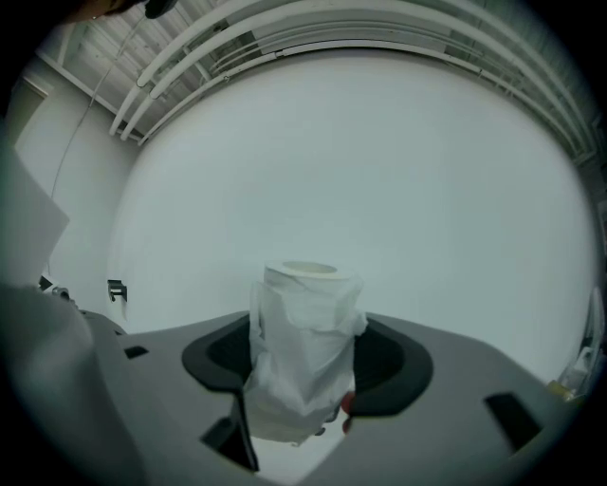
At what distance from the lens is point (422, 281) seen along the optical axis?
8.30 inches

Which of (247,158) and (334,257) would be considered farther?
(247,158)

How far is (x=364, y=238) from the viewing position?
0.25 meters

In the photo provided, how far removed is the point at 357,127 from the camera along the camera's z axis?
0.31m

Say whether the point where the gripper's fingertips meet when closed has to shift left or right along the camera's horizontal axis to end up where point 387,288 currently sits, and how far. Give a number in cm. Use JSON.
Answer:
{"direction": "right", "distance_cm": 15.4}

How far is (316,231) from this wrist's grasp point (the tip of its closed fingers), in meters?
0.19

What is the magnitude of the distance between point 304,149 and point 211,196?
0.28 meters

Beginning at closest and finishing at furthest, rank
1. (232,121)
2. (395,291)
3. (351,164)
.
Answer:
(395,291) → (351,164) → (232,121)

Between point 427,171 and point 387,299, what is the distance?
29.2cm

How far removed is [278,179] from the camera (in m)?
0.32

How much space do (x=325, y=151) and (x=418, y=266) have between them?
319 mm

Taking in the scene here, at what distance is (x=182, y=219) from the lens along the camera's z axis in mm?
368

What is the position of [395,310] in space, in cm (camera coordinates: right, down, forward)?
(16.0, 12.2, 21.3)

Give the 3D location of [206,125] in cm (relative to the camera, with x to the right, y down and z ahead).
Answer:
(-41.8, -49.5, 43.9)

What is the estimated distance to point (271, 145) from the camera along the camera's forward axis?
1.141 feet

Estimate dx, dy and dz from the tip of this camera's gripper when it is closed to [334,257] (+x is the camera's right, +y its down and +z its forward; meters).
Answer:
(0.062, -0.023, 0.151)

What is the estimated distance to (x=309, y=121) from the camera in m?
0.34

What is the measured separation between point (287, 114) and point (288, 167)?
8.98 inches

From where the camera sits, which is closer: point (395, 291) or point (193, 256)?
point (395, 291)

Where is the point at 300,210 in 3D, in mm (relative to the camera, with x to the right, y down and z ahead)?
(-8, -65, 293)

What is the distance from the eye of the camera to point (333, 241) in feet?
0.87

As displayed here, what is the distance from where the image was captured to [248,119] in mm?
389

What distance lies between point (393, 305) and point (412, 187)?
23.7 centimetres

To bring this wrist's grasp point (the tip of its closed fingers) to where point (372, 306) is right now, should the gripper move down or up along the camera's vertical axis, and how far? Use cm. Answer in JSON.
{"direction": "down", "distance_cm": 6.0}

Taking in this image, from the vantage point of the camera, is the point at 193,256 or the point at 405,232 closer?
the point at 405,232

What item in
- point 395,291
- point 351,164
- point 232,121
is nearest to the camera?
point 395,291

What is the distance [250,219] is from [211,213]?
132 millimetres
